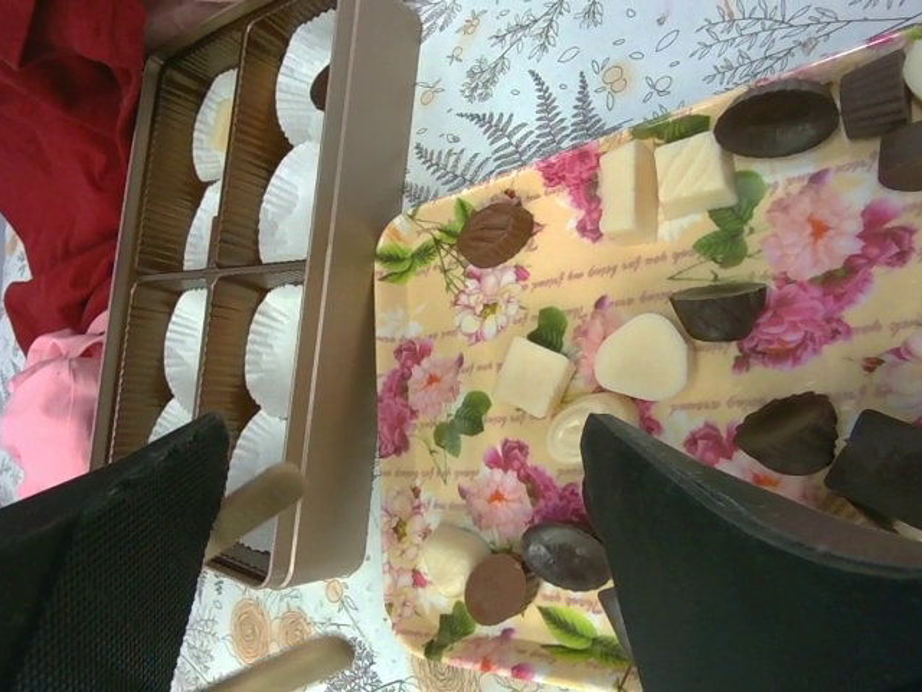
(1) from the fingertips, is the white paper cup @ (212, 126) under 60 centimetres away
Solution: Yes.
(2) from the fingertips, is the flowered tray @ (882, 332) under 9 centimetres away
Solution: No.
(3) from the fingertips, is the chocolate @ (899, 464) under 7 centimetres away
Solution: No.
